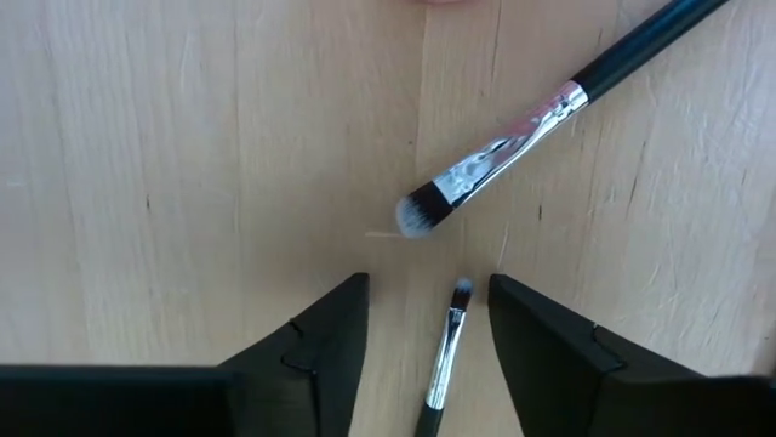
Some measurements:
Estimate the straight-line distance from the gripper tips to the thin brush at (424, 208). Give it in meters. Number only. 0.026
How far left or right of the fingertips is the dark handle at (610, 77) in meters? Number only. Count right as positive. 0.039
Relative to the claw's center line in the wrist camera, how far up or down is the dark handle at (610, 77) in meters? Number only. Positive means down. -0.056
